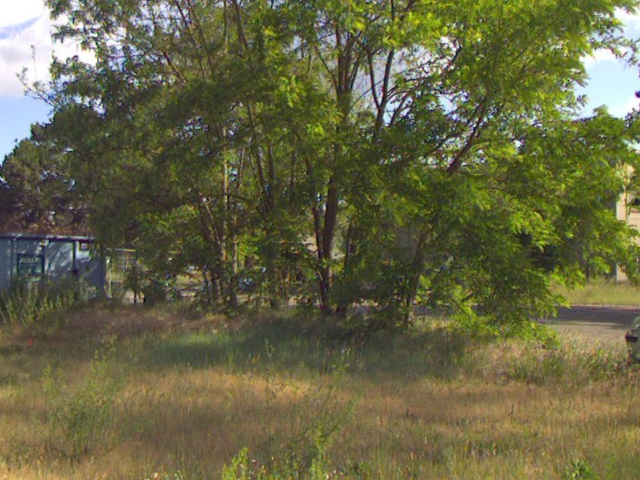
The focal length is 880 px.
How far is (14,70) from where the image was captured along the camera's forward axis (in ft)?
63.0

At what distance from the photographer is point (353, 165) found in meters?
12.4

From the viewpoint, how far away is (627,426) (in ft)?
26.2

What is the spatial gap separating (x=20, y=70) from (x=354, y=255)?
9.99 m

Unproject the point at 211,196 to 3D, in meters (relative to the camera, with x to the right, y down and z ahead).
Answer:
(-2.08, -0.78, 16.46)

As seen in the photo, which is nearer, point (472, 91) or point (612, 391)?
point (612, 391)

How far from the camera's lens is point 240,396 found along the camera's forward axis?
912 cm

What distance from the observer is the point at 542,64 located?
10.9m

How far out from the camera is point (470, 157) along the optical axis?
14.3 m

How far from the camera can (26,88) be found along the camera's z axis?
1918cm

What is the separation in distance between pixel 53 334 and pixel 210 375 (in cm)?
378

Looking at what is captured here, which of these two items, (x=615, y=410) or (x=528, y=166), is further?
(x=528, y=166)

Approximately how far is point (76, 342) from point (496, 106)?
21.7 ft

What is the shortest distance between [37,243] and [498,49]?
11343 mm

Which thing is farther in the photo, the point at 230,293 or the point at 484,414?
the point at 230,293

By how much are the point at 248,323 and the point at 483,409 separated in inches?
201

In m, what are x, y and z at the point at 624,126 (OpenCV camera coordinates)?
(3.60, -1.32, 11.44)

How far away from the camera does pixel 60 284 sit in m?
16.0

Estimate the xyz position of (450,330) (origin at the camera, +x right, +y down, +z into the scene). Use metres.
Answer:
(1.81, 1.25, 13.15)

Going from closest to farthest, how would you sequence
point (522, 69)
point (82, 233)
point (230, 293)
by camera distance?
1. point (522, 69)
2. point (230, 293)
3. point (82, 233)

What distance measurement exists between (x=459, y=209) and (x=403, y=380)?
2.25m

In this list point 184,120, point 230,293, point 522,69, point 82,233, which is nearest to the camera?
point 522,69

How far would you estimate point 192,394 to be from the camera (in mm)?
8948
